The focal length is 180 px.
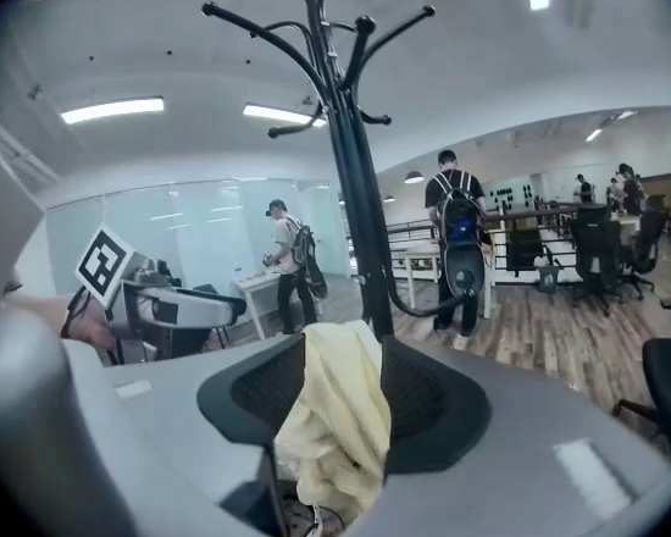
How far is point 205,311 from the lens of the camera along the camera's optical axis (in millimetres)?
149

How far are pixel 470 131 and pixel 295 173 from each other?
10.312 ft

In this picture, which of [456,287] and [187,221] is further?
[187,221]

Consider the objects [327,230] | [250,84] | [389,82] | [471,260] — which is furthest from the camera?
[327,230]

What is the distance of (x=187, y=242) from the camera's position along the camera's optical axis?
91.37 inches

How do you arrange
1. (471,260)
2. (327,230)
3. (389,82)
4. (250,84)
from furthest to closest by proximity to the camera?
(327,230) → (389,82) → (250,84) → (471,260)

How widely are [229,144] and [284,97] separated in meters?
1.244

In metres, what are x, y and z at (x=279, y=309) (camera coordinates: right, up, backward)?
(-0.662, -0.494, -2.177)

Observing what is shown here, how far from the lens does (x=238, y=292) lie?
111.84 inches

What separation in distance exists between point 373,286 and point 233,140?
3.671 m

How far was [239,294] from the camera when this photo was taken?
2.856m

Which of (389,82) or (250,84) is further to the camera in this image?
(389,82)

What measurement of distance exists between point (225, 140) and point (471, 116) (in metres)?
3.903

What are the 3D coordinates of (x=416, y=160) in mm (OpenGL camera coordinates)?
(1368, 1811, -2625)

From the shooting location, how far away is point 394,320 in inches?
83.05

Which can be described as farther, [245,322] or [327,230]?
[327,230]

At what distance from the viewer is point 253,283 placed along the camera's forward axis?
2.143 metres

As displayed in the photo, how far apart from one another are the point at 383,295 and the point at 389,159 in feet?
11.036

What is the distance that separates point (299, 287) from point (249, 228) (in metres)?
1.532

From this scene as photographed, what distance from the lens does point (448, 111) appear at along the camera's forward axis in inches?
73.13

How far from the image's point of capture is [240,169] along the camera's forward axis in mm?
2719

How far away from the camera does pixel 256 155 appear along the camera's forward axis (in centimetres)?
285.3

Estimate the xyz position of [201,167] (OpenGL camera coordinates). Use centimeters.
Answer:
(-214.3, 151.8, -231.9)
